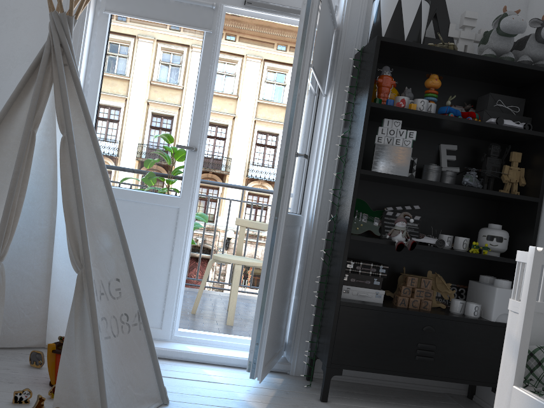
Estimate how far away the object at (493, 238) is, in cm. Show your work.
Edges: (493, 223), (493, 256)
Real size: about 16.1 cm
Size in pixels = 256 - 223 = 33 px
Focal length: about 560 px
Depth = focal length * real size / size in pixels = 560 * 16.1 / 33 = 273.2 cm
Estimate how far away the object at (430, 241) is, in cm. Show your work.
Edges: (411, 237), (445, 245)
Real size: about 16.7 cm
Size in pixels = sqrt((445 - 411)^2 + (245 - 237)^2) = 35 px
Depth = focal length * real size / size in pixels = 560 * 16.7 / 35 = 267.2 cm
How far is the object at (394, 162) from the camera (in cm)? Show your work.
Edges: (373, 156), (410, 162)
Real size: about 17.6 cm
Size in pixels = sqrt((410 - 373)^2 + (162 - 156)^2) = 37 px
Depth = focal length * real size / size in pixels = 560 * 17.6 / 37 = 266.4 cm
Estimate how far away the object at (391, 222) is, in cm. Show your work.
Edges: (381, 219), (420, 219)
Real size: about 19.8 cm
Size in pixels = 420 - 381 = 39 px
Depth = focal length * real size / size in pixels = 560 * 19.8 / 39 = 284.3 cm
